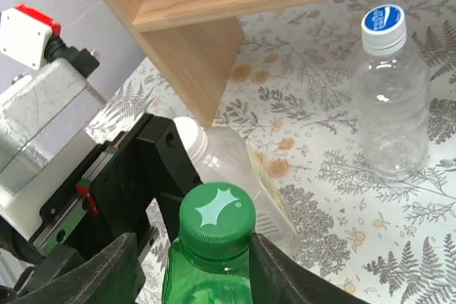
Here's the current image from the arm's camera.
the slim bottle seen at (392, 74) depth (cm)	30.4
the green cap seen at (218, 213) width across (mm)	28
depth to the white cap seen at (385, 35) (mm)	280
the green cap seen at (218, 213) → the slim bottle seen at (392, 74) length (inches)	9.5
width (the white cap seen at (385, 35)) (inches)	1.2
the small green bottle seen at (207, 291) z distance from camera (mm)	171
